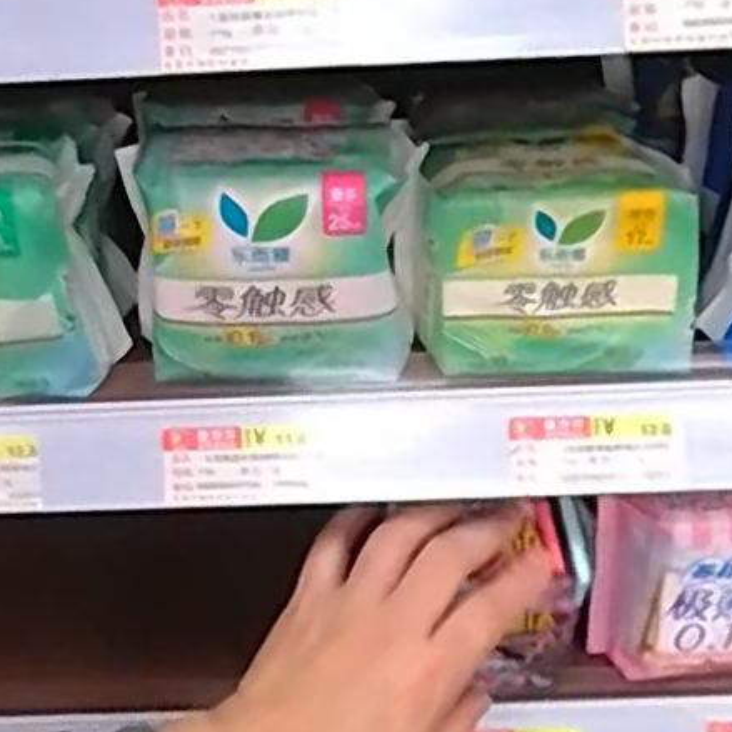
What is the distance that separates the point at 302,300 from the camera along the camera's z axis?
1.301ft

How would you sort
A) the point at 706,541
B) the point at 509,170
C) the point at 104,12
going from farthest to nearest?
the point at 706,541, the point at 509,170, the point at 104,12

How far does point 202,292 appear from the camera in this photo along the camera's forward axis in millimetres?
394

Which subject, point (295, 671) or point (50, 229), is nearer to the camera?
point (50, 229)

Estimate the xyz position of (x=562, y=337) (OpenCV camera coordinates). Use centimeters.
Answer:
(7.7, -1.2, 42.6)

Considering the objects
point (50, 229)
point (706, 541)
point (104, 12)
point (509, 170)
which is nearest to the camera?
point (104, 12)

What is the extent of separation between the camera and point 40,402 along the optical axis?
1.370 ft

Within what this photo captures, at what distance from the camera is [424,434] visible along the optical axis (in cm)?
42.5

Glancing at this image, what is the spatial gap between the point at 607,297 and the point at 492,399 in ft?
0.196

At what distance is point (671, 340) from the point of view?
1.416 feet

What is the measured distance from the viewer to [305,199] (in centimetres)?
36.9

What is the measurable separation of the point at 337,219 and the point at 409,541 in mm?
139

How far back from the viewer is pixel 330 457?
0.422m

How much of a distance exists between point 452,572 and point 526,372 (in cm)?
8.5

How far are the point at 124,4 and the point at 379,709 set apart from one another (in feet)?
0.874

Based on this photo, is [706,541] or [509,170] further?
[706,541]

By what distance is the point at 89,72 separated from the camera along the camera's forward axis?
1.046 feet

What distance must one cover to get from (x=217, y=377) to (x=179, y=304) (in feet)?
0.124

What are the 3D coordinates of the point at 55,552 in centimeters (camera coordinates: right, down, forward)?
(-18.7, 11.2, 62.7)

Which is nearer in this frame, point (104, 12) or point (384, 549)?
point (104, 12)

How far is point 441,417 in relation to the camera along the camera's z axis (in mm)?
425

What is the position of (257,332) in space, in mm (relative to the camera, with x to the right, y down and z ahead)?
(-43, -13, 406)

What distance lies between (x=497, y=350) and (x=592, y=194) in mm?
73
